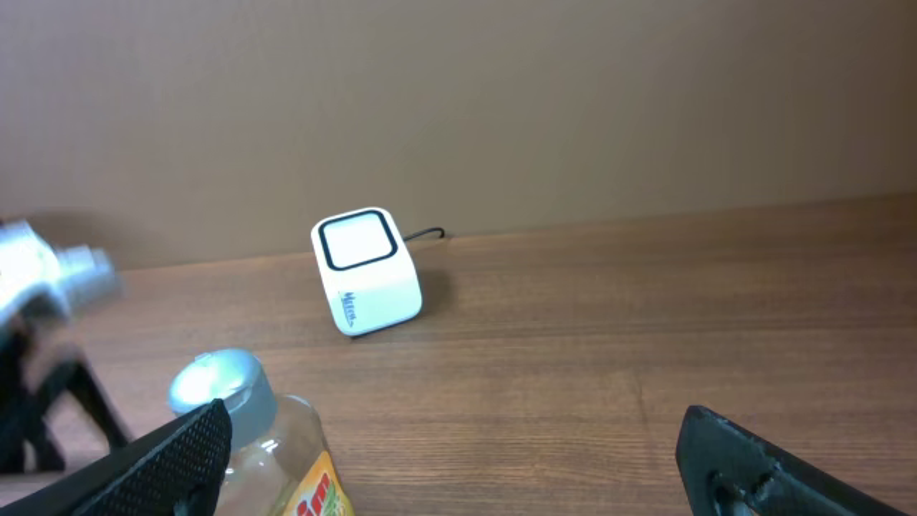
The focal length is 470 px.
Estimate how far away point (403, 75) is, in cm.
54.5
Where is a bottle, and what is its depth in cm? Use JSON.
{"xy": [281, 480], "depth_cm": 16.9}
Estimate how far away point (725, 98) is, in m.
0.517
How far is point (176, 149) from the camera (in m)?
0.622
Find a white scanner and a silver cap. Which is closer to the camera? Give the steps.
White scanner: at (367, 271), depth ≈ 45.1 cm
Silver cap: at (224, 374), depth ≈ 16.0 cm
Depths: 16.0 < 45.1
Answer: silver cap
